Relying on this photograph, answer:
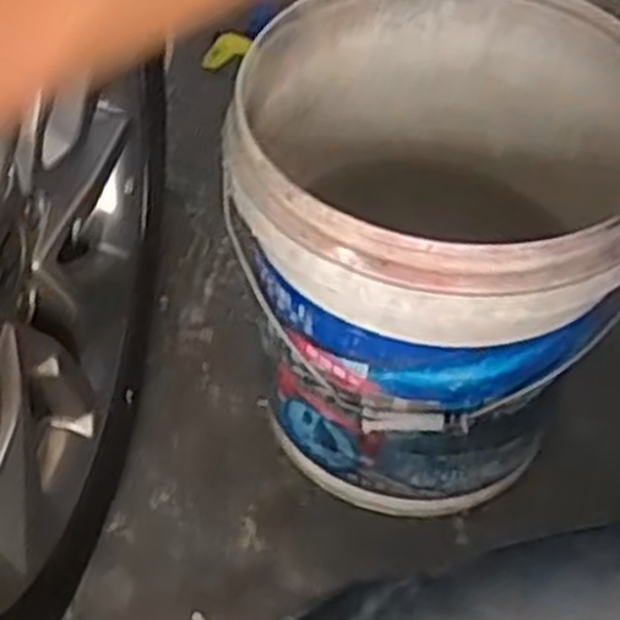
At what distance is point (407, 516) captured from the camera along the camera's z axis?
0.839 metres

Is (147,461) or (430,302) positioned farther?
(147,461)

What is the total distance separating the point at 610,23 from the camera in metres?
0.702

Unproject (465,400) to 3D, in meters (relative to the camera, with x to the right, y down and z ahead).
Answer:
(0.108, 0.063, 0.687)

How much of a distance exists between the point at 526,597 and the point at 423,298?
176mm

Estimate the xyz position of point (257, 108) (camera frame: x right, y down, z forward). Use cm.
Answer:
(-4.2, -16.5, 77.7)

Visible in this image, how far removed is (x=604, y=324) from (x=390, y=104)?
26.3cm

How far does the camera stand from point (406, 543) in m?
0.836

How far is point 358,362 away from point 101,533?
0.285m

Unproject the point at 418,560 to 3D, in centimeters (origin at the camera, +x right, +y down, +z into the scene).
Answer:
(9.1, 21.1, 82.5)

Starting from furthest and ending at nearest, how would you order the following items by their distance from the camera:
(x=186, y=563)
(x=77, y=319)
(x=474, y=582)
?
(x=186, y=563)
(x=77, y=319)
(x=474, y=582)

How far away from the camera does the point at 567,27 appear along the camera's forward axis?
74.6cm

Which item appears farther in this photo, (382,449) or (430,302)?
(382,449)

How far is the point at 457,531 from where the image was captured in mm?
844

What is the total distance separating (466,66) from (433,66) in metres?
0.027

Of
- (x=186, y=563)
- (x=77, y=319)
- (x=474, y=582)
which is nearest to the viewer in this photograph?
(x=474, y=582)

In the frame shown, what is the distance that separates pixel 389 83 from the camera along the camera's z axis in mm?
795

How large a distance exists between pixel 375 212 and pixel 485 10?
208mm

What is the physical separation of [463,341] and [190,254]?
0.466 meters

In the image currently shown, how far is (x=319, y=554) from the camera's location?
2.679 ft

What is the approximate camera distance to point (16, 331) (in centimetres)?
64.1

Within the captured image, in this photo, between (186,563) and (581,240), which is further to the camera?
(186,563)

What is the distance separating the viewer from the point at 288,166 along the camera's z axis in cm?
83.5
